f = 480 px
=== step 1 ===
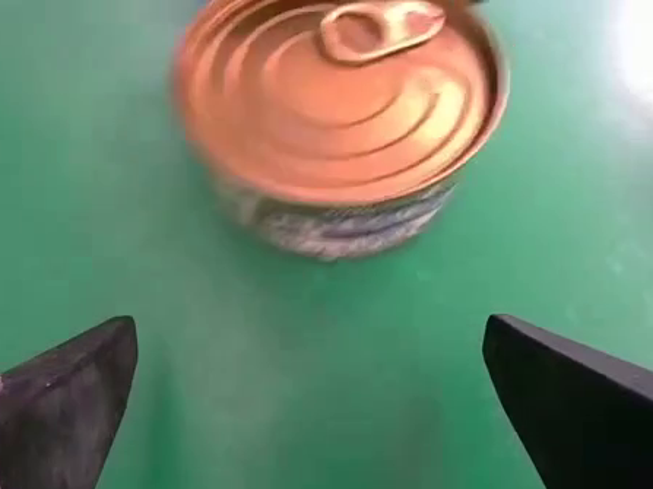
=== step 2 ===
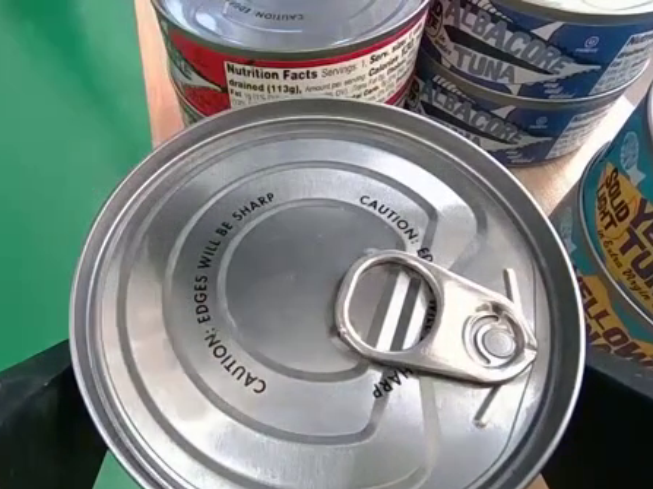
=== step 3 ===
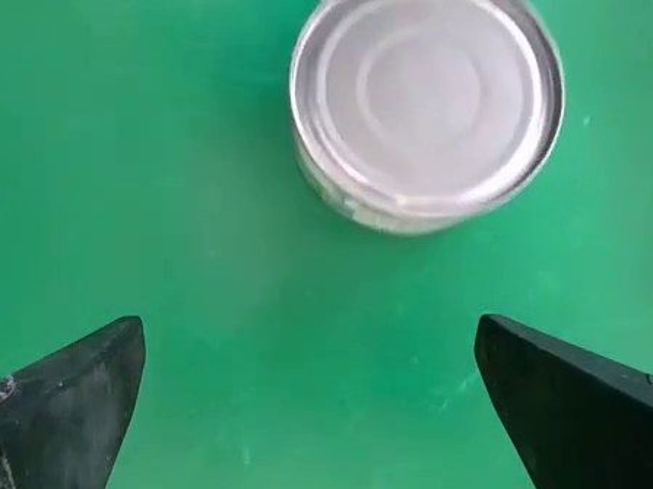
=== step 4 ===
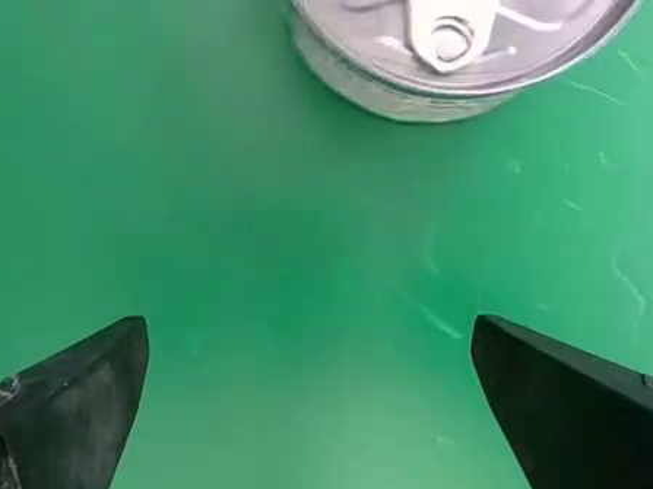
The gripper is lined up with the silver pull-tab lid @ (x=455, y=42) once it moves 2.9cm to the right and 6.5cm up.
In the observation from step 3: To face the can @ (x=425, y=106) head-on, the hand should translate 3.5cm to the right and 5.0cm up.
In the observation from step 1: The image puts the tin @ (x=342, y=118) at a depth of 11.6cm.
